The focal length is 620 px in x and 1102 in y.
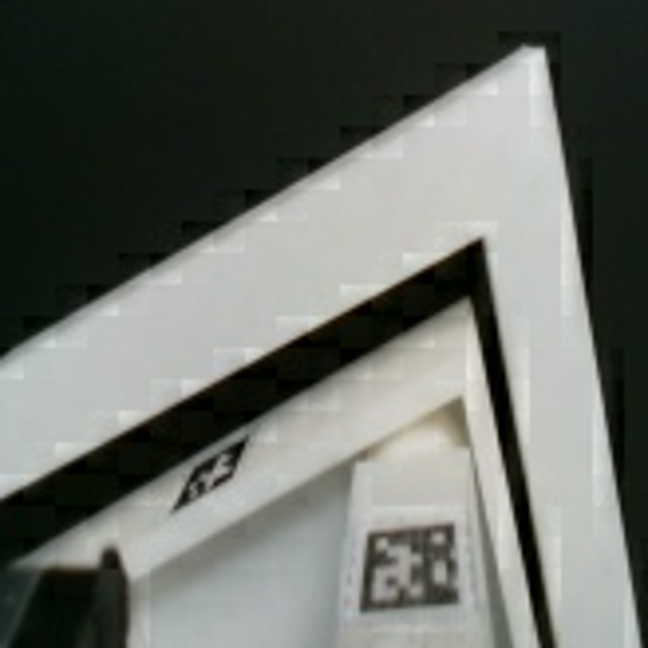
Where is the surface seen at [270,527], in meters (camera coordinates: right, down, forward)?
(-0.017, 0.036, 0.200)

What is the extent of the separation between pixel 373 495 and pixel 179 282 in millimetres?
60

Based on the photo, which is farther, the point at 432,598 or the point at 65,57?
the point at 65,57

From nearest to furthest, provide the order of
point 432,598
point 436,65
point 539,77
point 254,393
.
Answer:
point 432,598
point 539,77
point 436,65
point 254,393

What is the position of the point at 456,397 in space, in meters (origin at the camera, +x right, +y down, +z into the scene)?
(0.034, 0.011, 0.162)

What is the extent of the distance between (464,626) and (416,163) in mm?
65

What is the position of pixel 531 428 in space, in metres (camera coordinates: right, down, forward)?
(0.053, 0.015, 0.158)

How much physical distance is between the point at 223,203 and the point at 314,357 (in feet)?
0.126

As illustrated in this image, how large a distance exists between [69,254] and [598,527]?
0.162 meters

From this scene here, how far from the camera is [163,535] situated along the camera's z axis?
0.604 ft

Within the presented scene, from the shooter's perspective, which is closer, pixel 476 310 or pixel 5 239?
pixel 476 310

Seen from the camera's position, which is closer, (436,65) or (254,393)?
(436,65)

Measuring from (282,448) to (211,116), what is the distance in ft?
0.197

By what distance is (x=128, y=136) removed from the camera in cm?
19.2

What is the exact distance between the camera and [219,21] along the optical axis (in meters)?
0.183

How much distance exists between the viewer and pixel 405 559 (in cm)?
13.4

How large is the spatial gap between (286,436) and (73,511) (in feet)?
0.262

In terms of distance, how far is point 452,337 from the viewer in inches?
6.49

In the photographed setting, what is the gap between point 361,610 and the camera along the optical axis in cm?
12.6

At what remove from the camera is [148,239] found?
0.642ft

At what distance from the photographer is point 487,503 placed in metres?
0.158

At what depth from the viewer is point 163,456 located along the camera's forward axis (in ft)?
0.670

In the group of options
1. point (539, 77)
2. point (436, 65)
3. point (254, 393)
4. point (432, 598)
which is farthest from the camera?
point (254, 393)
